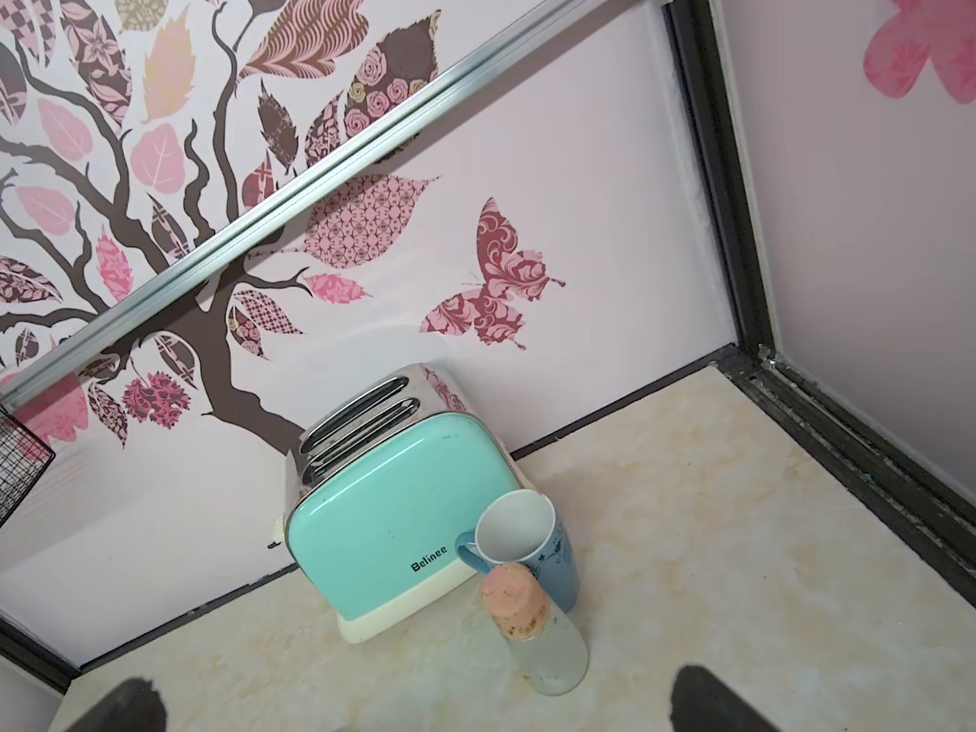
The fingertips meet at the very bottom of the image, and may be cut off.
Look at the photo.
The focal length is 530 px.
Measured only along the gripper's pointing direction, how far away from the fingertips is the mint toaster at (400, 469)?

About 15 in

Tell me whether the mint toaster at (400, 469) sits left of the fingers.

Yep

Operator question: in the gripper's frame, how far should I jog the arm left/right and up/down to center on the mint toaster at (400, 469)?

1 in left, 8 in down

